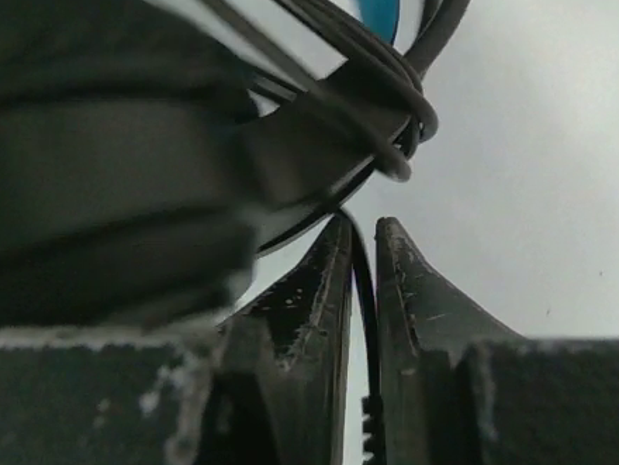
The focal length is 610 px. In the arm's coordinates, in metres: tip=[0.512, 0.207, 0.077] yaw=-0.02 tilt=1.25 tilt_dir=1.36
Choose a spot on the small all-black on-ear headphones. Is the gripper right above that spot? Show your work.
Small all-black on-ear headphones: pixel (33, 171)
Going straight down, the gripper lands at: (261, 264)
Error right in the image ≈ -0.072 m
Error up in the image ≈ -0.003 m
Image right, in the arm's axes = (cos(yaw), sin(yaw)) = (cos(-0.02), sin(-0.02)) = (1.000, -0.020)
Image up, in the arm's axes = (-sin(yaw), cos(yaw)) = (0.020, 1.000)
Move = error right * image right + error up * image up = -0.072 * (1.000, -0.020) + (-0.003) * (0.020, 1.000) = (-0.072, -0.002) m
Goal = tip + move = (0.512, 0.207) + (-0.072, -0.002) = (0.440, 0.205) m
Distance to move = sqrt((-0.072)^2 + (-0.002)^2) = 0.072 m
Lined up (within 0.02 m)? 0.072 >= 0.02, so no
